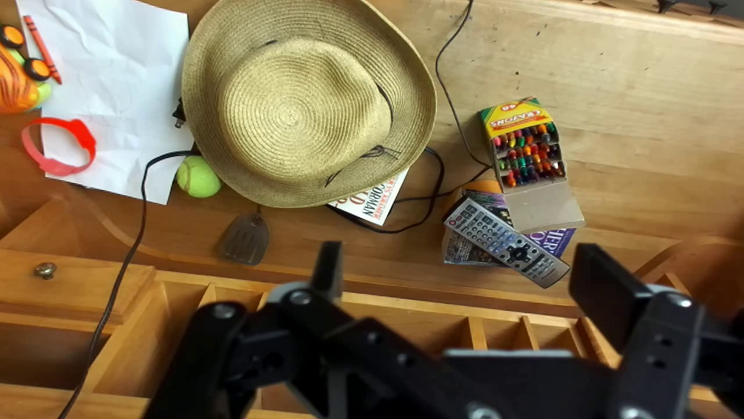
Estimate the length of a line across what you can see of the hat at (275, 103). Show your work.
True size ~ 32.6 cm
Opposite edges: (183, 103), (436, 103)
Apparent size = 436 - 183 = 253 px
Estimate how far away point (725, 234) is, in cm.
67.9
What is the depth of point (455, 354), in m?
0.098
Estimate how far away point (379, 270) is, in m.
0.745
